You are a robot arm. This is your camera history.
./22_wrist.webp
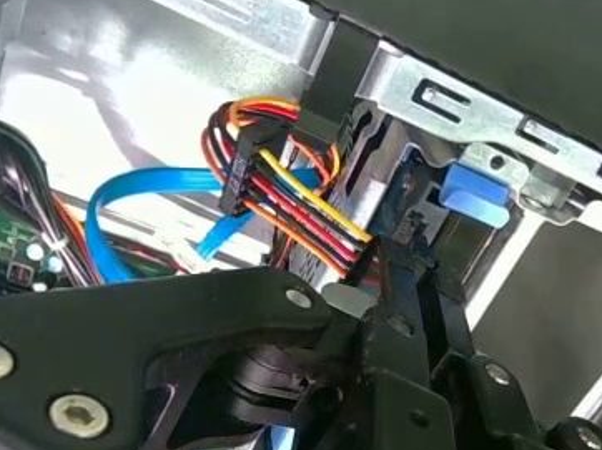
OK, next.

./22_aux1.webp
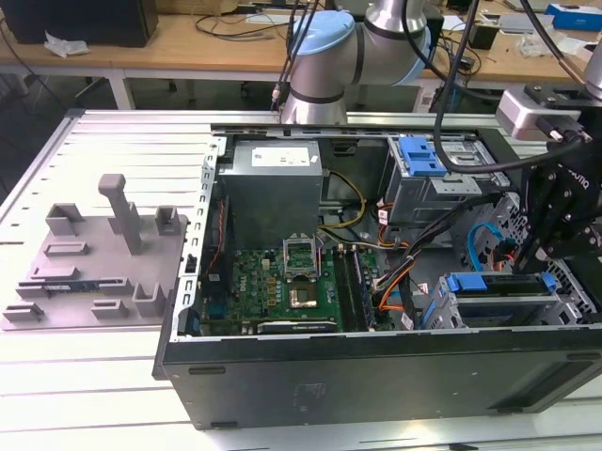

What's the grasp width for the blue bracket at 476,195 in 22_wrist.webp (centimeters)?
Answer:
1.1 cm
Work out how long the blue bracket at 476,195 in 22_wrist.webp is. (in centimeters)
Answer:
1.7 cm
